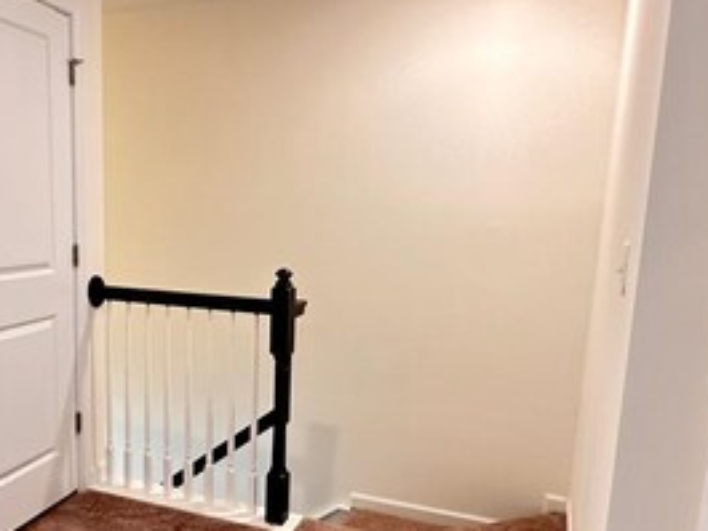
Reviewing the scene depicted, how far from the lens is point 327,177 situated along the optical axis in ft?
12.2

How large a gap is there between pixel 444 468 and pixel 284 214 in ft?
5.11

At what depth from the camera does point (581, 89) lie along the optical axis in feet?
11.1

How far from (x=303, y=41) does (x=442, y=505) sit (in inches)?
97.7

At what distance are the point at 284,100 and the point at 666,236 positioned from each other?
8.46 ft

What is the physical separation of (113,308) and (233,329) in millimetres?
875

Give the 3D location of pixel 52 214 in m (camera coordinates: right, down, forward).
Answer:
(-1.16, -0.19, 2.55)

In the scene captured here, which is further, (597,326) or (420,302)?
(420,302)

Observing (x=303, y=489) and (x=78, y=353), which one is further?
(x=303, y=489)

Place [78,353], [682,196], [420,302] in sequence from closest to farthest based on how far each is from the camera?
[682,196] < [78,353] < [420,302]

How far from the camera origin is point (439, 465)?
366cm

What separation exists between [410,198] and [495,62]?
705 mm

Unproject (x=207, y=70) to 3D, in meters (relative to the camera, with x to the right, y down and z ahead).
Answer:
(-0.83, -1.04, 3.85)

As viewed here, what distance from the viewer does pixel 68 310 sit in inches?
105

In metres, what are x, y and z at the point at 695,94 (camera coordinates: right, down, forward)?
(0.61, -0.30, 1.48)

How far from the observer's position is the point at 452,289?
359cm

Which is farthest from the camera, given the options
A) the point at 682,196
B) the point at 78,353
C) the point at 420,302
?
the point at 420,302

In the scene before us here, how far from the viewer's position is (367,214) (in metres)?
3.68

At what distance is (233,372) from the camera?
155 inches

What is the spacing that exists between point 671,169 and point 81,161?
2104 millimetres

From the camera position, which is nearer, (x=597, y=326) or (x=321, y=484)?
(x=597, y=326)

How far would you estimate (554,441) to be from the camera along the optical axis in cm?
352

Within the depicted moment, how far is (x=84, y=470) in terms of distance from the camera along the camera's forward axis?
9.18 feet
